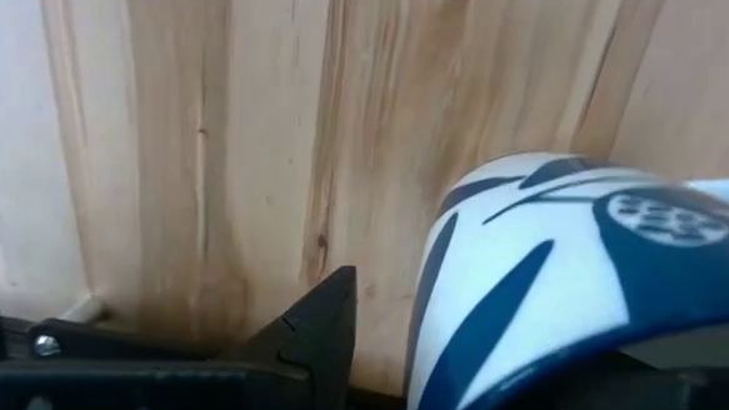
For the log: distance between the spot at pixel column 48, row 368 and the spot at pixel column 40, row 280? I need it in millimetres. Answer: ~197mm
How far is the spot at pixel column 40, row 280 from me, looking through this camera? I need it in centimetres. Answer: Looks like 18.8cm.
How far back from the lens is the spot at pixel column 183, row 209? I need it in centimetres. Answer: 16.5cm from the camera.
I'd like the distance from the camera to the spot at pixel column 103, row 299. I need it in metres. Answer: Looks like 0.188m.
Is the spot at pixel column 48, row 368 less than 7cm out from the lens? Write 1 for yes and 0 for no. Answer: 1
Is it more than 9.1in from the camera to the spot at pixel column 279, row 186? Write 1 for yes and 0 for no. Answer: 0
